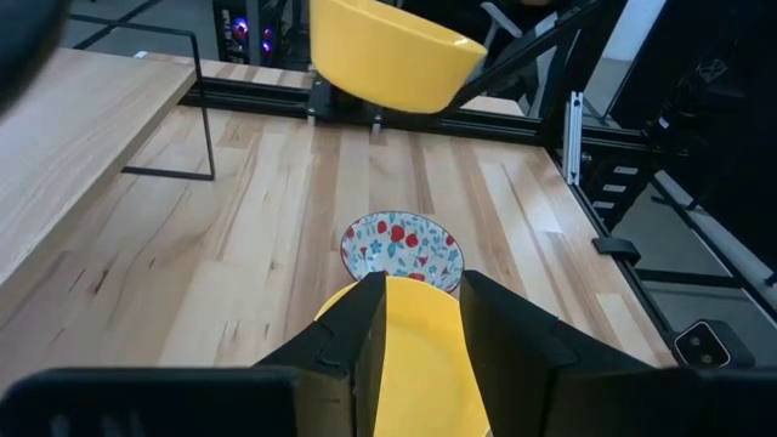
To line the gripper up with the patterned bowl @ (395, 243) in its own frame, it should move 7 mm to the left and 114 mm down.
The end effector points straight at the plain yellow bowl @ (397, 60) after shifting 7 mm to the left and 65 mm up.
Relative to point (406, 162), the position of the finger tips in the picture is lower.
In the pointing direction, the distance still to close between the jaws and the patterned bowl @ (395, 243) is 302 mm.
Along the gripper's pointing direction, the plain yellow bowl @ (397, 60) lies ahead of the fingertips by 132 mm.
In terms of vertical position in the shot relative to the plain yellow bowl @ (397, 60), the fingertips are further down.
